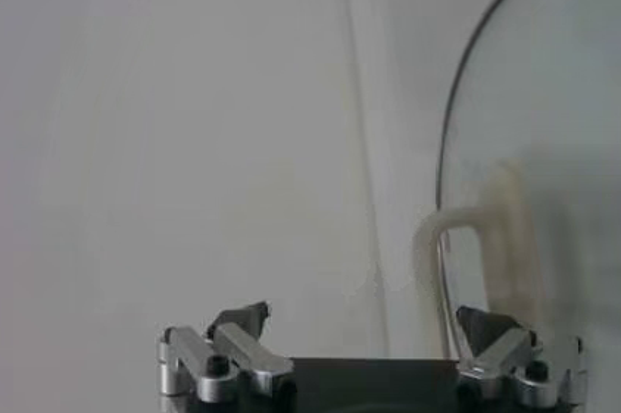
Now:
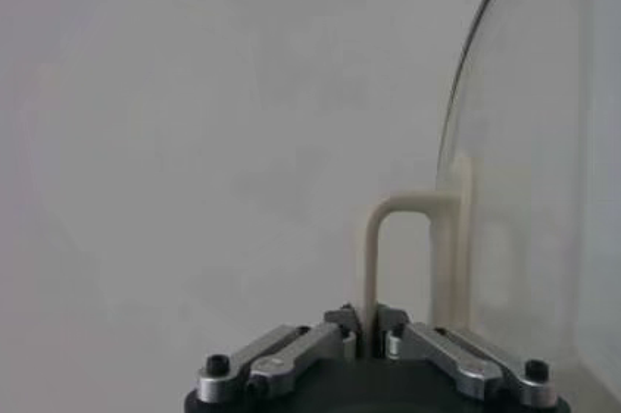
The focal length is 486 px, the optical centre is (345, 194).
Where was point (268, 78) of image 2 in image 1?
[10, 137]
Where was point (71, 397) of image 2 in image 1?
out of view
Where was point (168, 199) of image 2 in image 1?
out of view
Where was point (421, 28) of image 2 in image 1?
[179, 70]
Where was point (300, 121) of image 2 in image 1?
[55, 181]
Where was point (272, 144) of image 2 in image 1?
[24, 211]
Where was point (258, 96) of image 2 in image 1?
[0, 158]
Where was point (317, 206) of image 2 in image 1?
[86, 274]
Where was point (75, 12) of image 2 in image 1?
out of view
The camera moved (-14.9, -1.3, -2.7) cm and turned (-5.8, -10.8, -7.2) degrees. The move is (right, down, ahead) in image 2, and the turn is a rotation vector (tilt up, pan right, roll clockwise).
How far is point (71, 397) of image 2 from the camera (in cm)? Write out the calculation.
In image 1: out of view, so can't triangulate
Depth ≈ 65.4 cm
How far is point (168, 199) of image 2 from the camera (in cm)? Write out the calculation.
In image 1: out of view, so can't triangulate
Depth ≈ 60.8 cm
